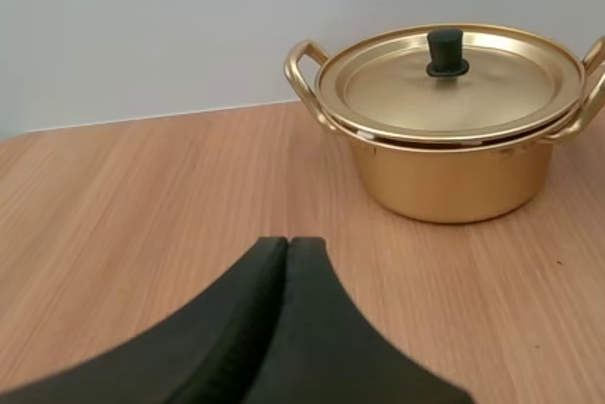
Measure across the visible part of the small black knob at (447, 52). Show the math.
Physical size: about 3.0 cm
Endpoints: (447, 28), (447, 77)
Size in pixels = 77 - 28 = 49 px
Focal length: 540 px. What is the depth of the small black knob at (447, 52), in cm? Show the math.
Depth = focal length * physical size / size in pixels = 540 * 3.0 / 49 = 33.1 cm
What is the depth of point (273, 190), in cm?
38.4
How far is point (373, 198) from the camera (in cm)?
36.2
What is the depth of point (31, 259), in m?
0.35
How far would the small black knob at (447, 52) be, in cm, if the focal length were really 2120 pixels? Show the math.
Depth = focal length * physical size / size in pixels = 2120 * 3.0 / 49 = 129.8 cm
